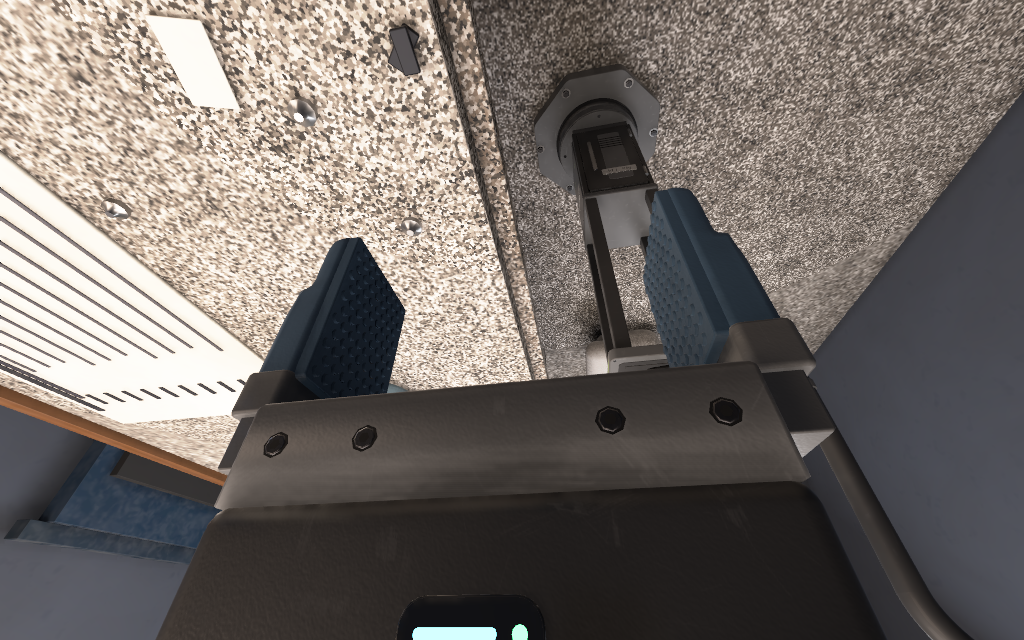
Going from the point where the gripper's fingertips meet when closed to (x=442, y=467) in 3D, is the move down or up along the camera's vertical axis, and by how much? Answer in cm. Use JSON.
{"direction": "down", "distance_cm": 4.5}

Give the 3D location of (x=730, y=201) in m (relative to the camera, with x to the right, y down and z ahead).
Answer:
(0.816, -0.442, 1.410)

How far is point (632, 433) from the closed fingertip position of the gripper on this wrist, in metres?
0.082

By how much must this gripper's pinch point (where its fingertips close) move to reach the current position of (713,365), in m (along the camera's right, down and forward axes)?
(0.035, 0.028, -0.065)

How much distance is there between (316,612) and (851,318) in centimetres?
251.3

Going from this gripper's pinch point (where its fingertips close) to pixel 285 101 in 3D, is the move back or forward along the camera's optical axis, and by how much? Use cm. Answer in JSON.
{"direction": "forward", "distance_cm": 28.8}

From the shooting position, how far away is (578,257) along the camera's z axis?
1.626m

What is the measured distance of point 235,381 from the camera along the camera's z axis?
88.5 cm

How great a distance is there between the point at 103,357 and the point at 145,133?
2.083 ft

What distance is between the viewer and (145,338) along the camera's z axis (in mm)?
752

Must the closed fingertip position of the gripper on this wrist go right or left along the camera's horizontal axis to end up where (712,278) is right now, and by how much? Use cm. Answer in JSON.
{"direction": "right", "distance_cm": 4.5}

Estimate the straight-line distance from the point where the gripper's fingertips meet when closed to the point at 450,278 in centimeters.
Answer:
51.4

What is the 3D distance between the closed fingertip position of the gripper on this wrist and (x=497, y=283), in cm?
51.3

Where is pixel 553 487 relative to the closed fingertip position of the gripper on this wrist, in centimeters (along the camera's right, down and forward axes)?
(0.7, 4.6, -7.3)

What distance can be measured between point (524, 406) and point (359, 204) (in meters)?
0.530

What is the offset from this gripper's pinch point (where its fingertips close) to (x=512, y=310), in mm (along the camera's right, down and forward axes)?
(1, 3, 567)

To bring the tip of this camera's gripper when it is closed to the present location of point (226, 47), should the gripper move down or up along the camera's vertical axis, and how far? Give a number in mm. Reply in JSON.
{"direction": "up", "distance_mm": 252}

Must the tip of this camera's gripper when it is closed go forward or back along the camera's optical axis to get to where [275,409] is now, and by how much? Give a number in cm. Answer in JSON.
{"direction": "back", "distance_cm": 5.4}

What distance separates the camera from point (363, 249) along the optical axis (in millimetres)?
122

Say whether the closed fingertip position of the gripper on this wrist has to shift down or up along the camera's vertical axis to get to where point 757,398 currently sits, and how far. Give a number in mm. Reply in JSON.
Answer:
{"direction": "down", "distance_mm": 33}
